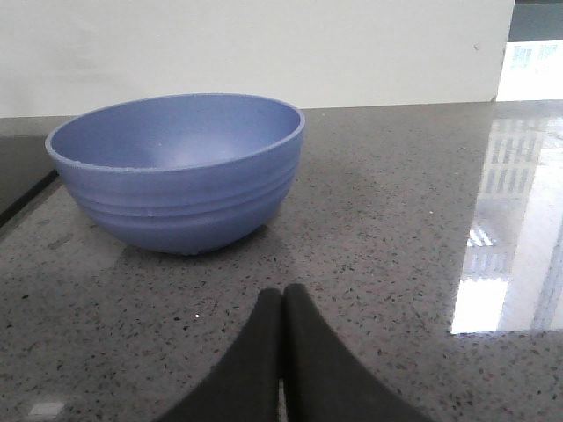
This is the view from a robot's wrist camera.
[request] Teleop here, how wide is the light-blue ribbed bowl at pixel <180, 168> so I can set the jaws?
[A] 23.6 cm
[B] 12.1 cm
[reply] B
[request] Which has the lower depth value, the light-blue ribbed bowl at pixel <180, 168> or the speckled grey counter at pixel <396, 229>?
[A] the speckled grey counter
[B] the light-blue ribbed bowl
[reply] B
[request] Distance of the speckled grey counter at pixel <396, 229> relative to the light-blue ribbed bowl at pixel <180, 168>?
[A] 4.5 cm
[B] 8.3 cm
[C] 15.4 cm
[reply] C
